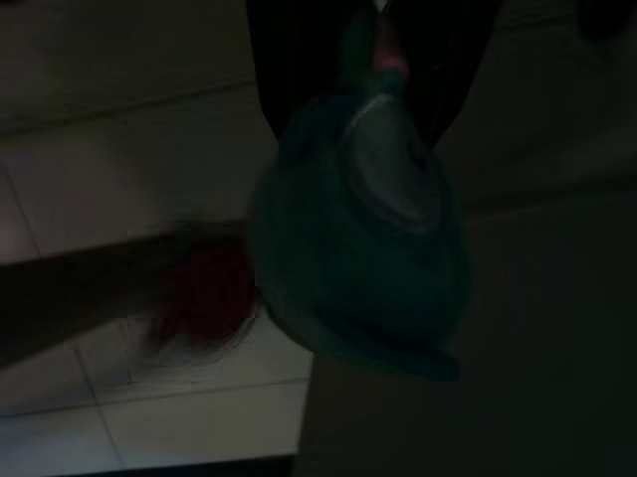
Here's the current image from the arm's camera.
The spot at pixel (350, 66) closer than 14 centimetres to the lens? yes
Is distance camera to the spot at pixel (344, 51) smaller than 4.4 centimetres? no
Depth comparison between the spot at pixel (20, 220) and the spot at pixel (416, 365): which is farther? the spot at pixel (20, 220)
